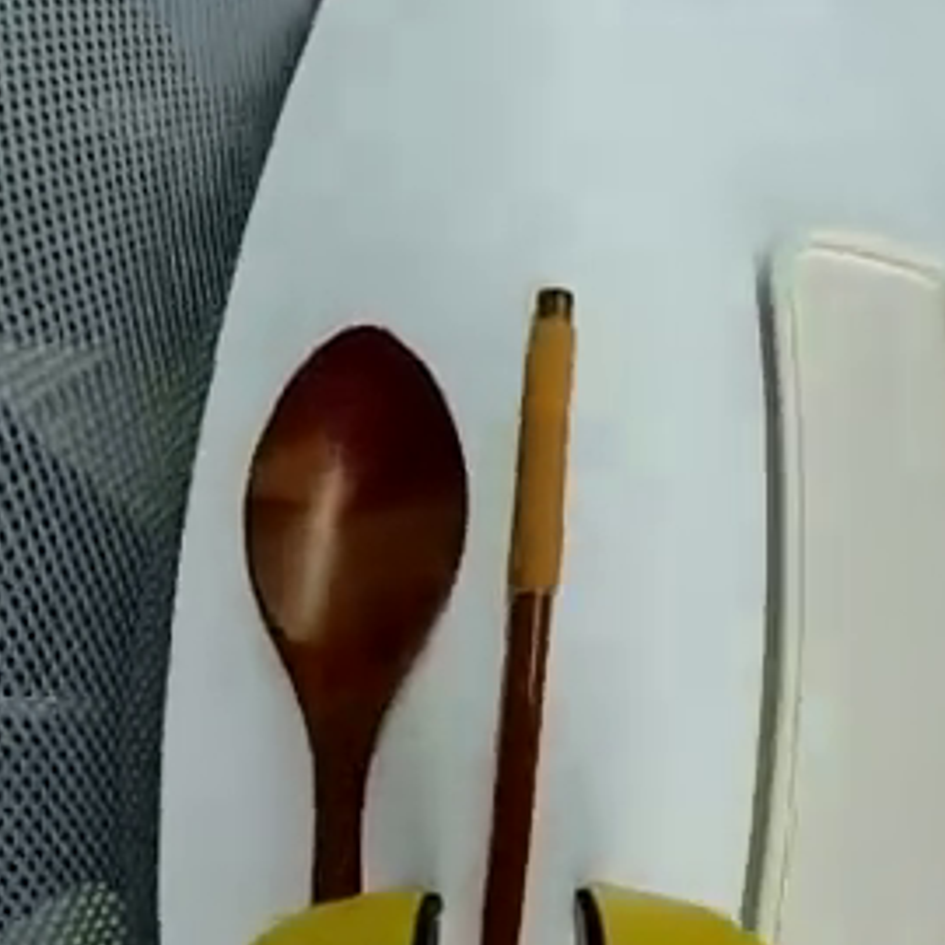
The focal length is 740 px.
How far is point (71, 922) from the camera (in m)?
0.128
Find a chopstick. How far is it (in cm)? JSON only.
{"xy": [547, 372], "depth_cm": 14.3}
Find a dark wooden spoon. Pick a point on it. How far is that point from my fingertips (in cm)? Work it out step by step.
Where the fingertips would meet: at (548, 867), depth: about 12.8 cm
Dark wooden spoon: at (355, 516), depth: about 12.5 cm
Forward = object depth - fingertip depth = 12.5 - 12.8 = -0.3 cm
Right of the fingertips: about -3.4 cm
Down from the fingertips: about -6.4 cm
Distance = sqrt(forward^2 + right^2 + down^2) = sqrt((-0.3)^2 + (-3.4)^2 + (-6.4)^2) = 7.3 cm
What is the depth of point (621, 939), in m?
0.092
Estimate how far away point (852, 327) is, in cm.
15.2
